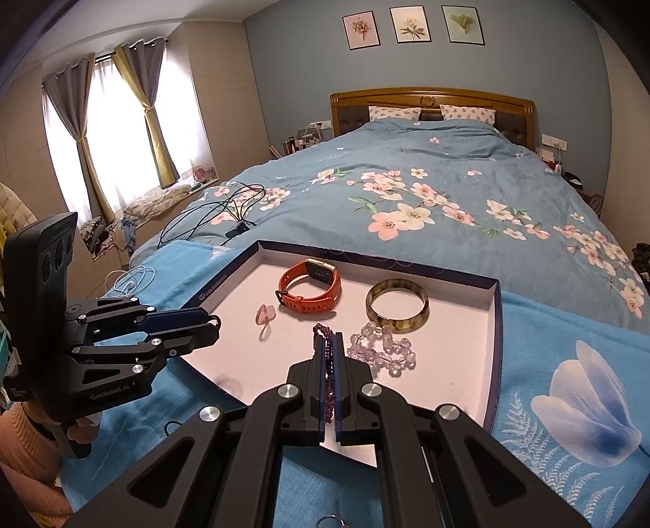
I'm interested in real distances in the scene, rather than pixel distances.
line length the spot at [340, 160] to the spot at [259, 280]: 79.4 centimeters.
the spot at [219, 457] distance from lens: 5.5 centimeters.
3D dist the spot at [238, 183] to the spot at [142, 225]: 126.5 centimeters.
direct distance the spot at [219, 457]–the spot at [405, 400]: 6.1 centimeters.
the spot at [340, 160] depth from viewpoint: 92.1 centimeters.
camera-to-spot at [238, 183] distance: 106.4 centimeters.
